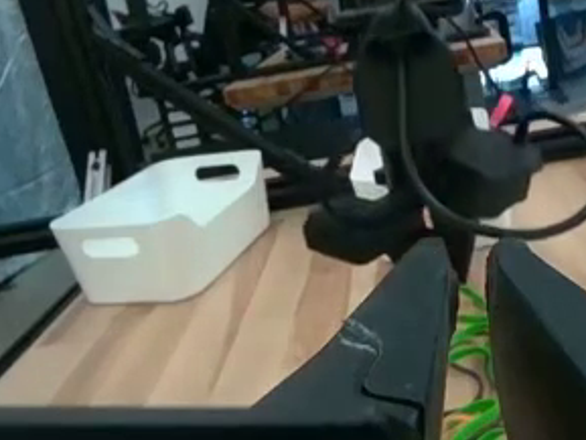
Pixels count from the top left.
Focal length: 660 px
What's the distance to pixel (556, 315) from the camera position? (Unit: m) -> about 0.074 m
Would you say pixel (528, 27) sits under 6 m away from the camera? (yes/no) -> yes
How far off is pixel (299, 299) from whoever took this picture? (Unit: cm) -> about 56.8 cm
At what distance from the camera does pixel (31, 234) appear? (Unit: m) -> about 0.784 m
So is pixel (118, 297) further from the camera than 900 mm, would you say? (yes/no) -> no
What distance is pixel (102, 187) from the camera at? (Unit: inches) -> about 31.4 in
